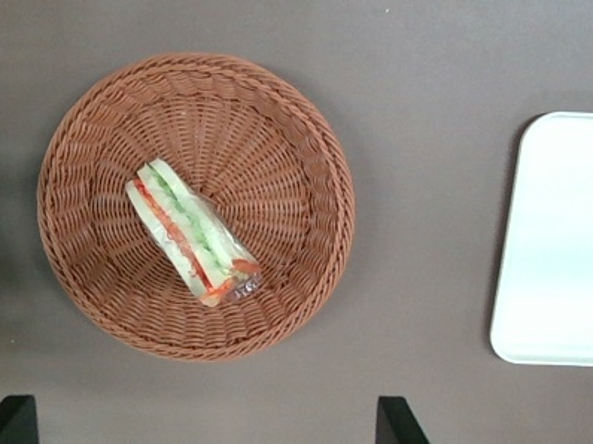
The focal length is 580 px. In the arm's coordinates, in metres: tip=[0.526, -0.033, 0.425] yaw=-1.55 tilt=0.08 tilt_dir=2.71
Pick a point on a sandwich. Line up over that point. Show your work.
Sandwich: pixel (218, 270)
Going straight down, the gripper lands at: (253, 175)
Gap right in the image ≈ -0.026 m
Gap up in the image ≈ -0.062 m
Image right, in the arm's axes = (cos(yaw), sin(yaw)) = (cos(-1.55), sin(-1.55)) = (0.021, -1.000)
Image up, in the arm's axes = (-sin(yaw), cos(yaw)) = (1.000, 0.021)
Move = gap right × image right + gap up × image up = -0.026 × (0.021, -1.000) + (-0.062) × (1.000, 0.021) = (-0.063, 0.025) m
New position = tip + move = (0.526, -0.033) + (-0.063, 0.025) = (0.463, -0.008) m
Length of the move = √((-0.063)² + 0.025²) = 0.068 m
Lined up before moving (within 0.02 m)? 0.068 ≥ 0.02, so no
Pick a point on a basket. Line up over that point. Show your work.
Basket: pixel (239, 133)
Going straight down, the gripper lands at: (253, 175)
Gap right in the image ≈ -0.013 m
Gap up in the image ≈ 0.040 m
Image right, in the arm's axes = (cos(yaw), sin(yaw)) = (cos(-1.55), sin(-1.55)) = (0.021, -1.000)
Image up, in the arm's axes = (-sin(yaw), cos(yaw)) = (1.000, 0.021)
Move = gap right × image right + gap up × image up = -0.013 × (0.021, -1.000) + 0.040 × (1.000, 0.021) = (0.040, 0.014) m
New position = tip + move = (0.526, -0.033) + (0.040, 0.014) = (0.566, -0.019) m
Length of the move = √(0.040² + 0.014²) = 0.042 m
Lined up before moving (within 0.02 m)? 0.042 ≥ 0.02, so no
